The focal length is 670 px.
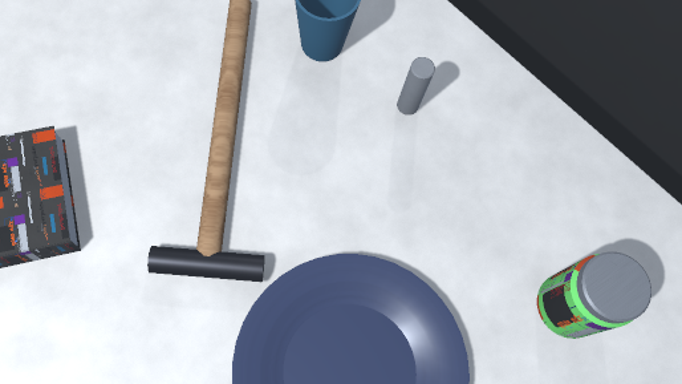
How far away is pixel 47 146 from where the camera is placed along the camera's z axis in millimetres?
649

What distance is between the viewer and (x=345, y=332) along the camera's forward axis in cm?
64.7

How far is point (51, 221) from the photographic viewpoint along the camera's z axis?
0.625 meters

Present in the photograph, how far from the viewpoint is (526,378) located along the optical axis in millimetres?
653

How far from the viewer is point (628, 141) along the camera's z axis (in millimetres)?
1089

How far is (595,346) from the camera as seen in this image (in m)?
0.669

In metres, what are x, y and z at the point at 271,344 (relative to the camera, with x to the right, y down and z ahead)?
(-0.067, 0.145, 0.632)

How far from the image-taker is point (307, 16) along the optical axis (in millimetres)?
658

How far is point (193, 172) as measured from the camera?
69.1cm

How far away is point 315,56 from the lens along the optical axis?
736mm
